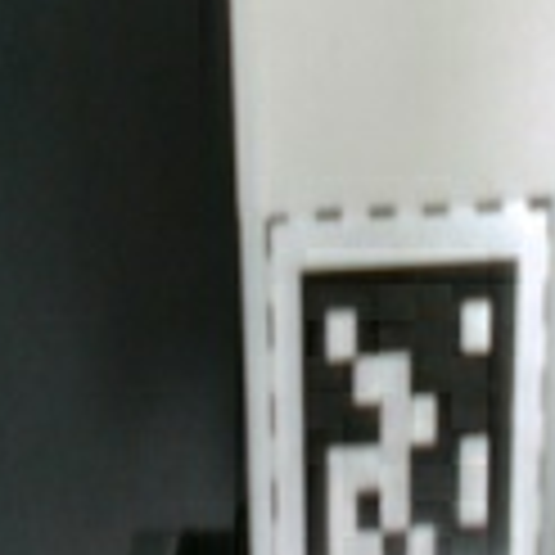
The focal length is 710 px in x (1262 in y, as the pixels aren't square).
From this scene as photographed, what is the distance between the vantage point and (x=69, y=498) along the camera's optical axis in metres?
0.11

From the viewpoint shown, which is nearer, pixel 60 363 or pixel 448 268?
pixel 448 268

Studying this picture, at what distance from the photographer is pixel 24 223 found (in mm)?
103

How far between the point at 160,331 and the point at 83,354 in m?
0.01

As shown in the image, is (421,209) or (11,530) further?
(11,530)

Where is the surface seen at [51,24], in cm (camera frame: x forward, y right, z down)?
(9.9, -3.0, -1.9)

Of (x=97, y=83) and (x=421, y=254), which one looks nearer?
(x=421, y=254)

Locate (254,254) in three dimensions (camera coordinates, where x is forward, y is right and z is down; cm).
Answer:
(6.3, -0.2, -0.1)

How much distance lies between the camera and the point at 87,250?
4.11 inches

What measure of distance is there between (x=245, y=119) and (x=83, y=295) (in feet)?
0.17

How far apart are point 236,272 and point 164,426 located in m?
0.02

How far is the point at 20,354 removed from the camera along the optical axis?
10.7 cm

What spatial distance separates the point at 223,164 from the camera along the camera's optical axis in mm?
102

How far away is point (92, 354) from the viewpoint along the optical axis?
0.11m

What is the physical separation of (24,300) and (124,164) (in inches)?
0.70

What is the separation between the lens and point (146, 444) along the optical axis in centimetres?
10.9

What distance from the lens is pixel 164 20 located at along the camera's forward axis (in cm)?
9.9

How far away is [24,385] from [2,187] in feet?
0.05

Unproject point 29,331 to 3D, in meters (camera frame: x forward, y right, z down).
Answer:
(0.106, -0.035, 0.004)

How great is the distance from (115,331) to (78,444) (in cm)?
1.1

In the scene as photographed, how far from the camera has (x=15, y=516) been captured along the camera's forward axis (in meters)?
0.11
